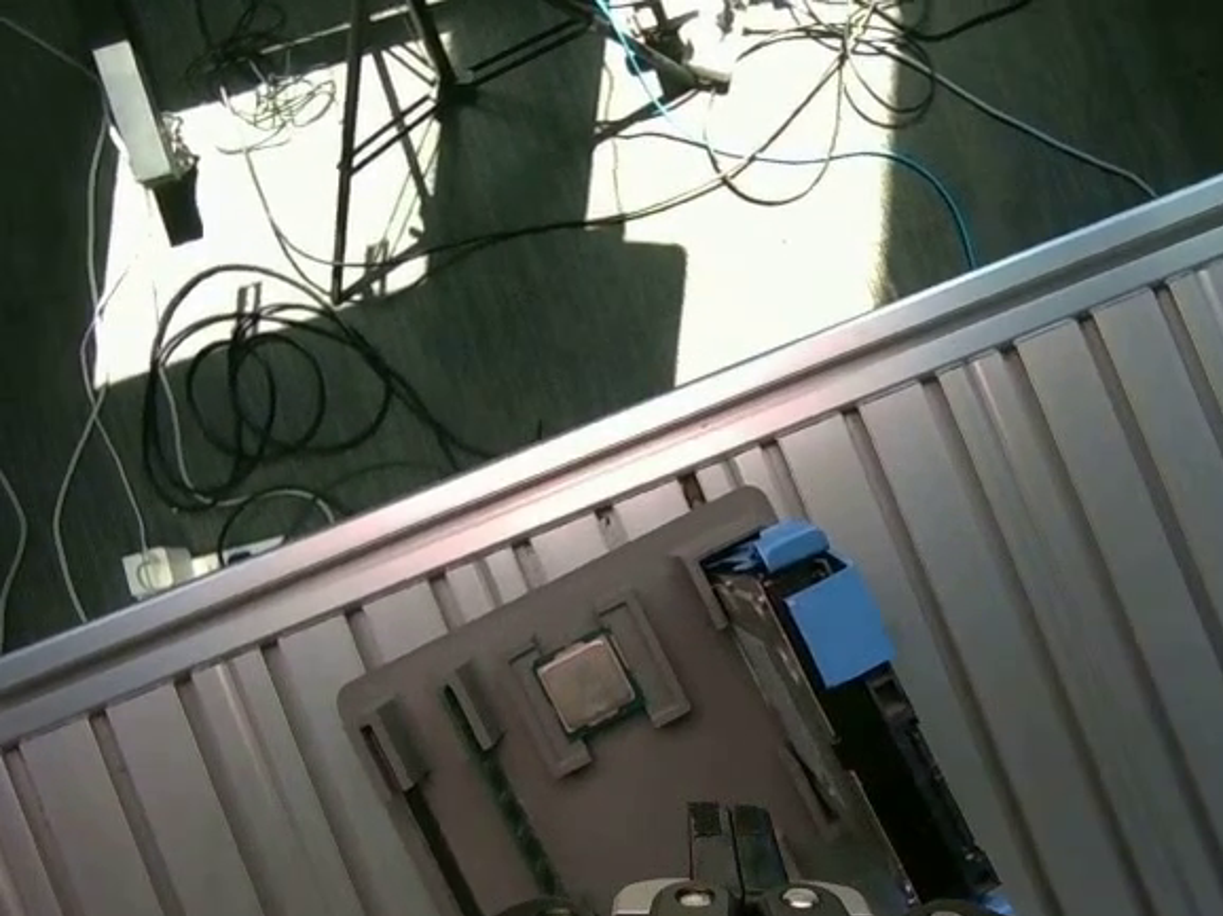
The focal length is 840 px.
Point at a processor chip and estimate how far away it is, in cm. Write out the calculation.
Location: (585, 682)
Opposite edges: (550, 702), (622, 666)
Apparent size = √((622 − 550)² + (702 − 666)²) = 80 px
True size ≈ 3.4 cm
Distance from the camera = focal length × true size / apparent size = 840 × 3.4 / 80 = 35.7 cm
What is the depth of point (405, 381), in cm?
121.1
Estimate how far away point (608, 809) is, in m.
0.359
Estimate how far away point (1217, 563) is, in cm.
38.4
